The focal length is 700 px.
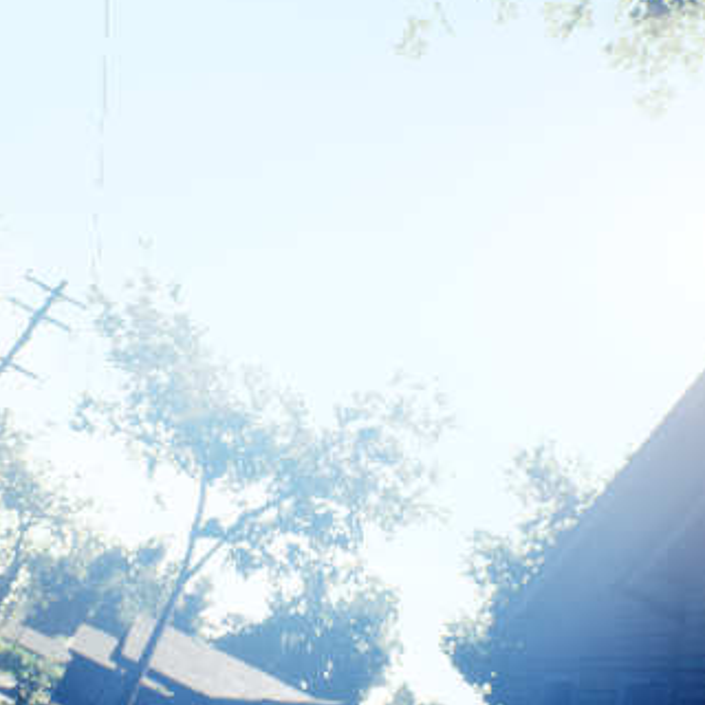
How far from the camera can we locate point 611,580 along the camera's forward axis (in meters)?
9.37

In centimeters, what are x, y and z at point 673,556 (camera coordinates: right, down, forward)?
(402, 257, 921)

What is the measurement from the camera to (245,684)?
34149mm

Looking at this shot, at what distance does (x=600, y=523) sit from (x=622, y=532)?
1.56ft

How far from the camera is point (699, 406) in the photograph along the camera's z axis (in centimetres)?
1203

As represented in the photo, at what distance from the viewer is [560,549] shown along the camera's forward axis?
13429 mm

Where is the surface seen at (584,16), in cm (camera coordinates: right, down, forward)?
(383, -559, 1184)

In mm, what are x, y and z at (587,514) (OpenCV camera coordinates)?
(4210, 2934, 13122)

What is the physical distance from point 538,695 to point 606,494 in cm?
369

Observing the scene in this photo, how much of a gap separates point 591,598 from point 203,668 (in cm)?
2576

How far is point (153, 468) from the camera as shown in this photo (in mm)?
28382

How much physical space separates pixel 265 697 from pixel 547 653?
24.9 meters

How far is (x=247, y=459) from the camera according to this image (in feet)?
103

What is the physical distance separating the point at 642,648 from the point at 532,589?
289cm

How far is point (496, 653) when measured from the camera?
43106 millimetres

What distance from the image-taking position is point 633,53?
12.6 m

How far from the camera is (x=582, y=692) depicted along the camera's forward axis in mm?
11659

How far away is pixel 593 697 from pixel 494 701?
31216mm
